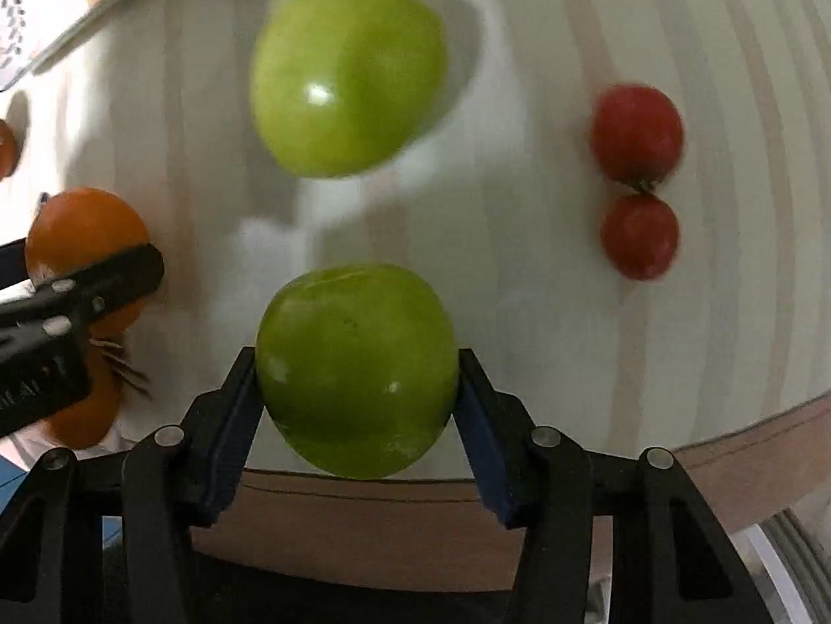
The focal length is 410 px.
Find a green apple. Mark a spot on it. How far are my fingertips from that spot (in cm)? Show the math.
Where the fingertips would meet: at (359, 364), depth ≈ 12.9 cm
Green apple: at (357, 353), depth ≈ 8.4 cm
Ahead = object depth - fingertip depth = 8.4 - 12.9 = -4.5 cm
Right of the fingertips ≈ -0.1 cm
Down from the fingertips ≈ -1.5 cm
Distance = √(ahead² + right² + down²) = √((-4.5)² + (-0.1)² + (-1.5)²) = 4.7 cm
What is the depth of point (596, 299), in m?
0.116
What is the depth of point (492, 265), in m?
0.126
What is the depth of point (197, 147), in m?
0.154
